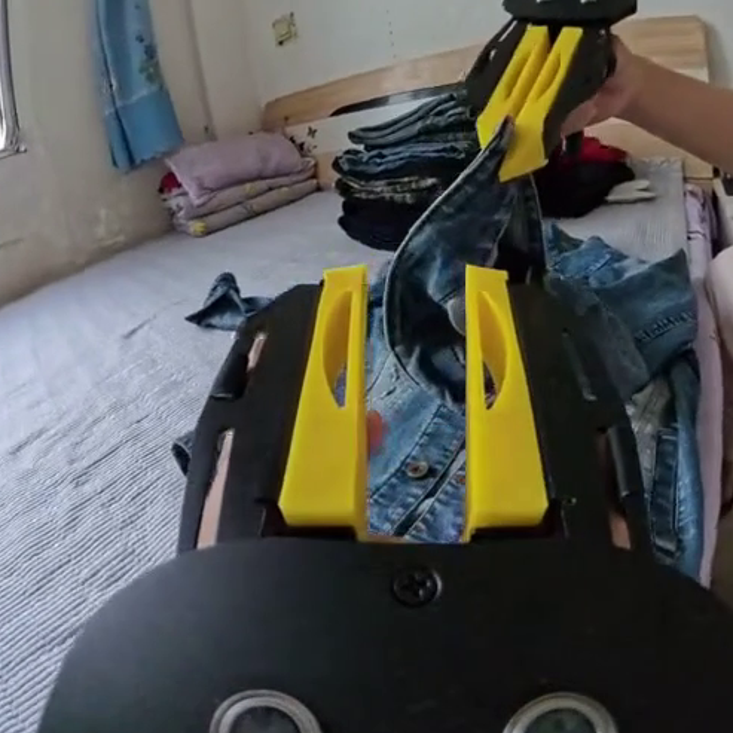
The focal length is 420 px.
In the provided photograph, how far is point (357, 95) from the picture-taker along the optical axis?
1723 mm

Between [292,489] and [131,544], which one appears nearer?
[292,489]

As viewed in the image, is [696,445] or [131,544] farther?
[131,544]

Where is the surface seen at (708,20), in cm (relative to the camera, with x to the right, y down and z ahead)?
(110.7, -105.5, 71.8)

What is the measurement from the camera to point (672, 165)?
1.005 meters

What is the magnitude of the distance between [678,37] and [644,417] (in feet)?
4.429

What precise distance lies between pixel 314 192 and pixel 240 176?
415 mm

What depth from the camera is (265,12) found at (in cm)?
177.4

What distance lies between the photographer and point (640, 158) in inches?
42.57

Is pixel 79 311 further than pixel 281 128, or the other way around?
pixel 281 128

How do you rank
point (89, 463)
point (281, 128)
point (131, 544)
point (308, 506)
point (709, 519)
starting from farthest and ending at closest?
point (281, 128) → point (89, 463) → point (131, 544) → point (709, 519) → point (308, 506)

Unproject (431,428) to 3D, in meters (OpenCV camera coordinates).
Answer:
(0.071, 0.071, 0.470)

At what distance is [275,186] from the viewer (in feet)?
6.353

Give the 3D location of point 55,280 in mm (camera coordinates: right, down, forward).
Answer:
(-1522, -312, 1722)

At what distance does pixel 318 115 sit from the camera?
1919mm

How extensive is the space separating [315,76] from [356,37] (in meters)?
0.339

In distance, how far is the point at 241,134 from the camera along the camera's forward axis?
7.121ft

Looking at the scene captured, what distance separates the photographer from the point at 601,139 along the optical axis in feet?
3.702

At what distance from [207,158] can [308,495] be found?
216.0 cm

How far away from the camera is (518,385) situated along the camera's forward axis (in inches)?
3.28

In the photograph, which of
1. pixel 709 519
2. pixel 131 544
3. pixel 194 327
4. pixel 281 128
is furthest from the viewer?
pixel 281 128

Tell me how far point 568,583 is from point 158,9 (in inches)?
105.76

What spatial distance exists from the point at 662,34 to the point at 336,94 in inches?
60.06
